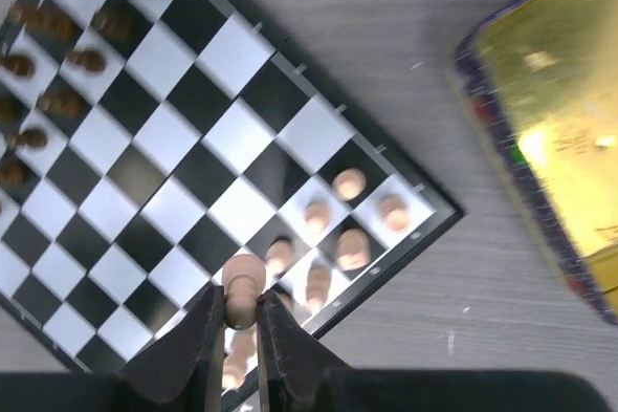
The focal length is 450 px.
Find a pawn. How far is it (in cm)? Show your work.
Position in the image: (245, 269)
Edges: (225, 291), (261, 291)
Span in the image = 261 - 225 = 36 px
Real span: about 1.1 cm
Depth = focal length * real span / span in the image = 450 * 1.1 / 36 = 13.8 cm
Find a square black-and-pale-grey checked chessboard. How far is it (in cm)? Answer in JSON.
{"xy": [215, 136], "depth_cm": 27.2}
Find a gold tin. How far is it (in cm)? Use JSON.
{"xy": [581, 55], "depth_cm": 23.5}
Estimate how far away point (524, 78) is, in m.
0.243
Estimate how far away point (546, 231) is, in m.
0.251
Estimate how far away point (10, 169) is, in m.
0.301
